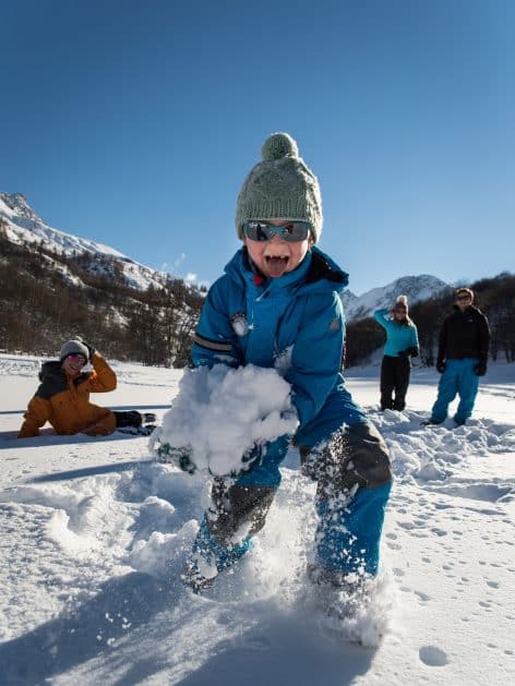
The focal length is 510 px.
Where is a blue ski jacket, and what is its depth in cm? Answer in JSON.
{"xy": [284, 336], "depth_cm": 122.9}
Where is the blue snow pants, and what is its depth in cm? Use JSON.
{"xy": [337, 500], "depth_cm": 112.5}
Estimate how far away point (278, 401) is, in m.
1.070
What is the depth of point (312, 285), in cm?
123.2
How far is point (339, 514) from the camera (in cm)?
110.6
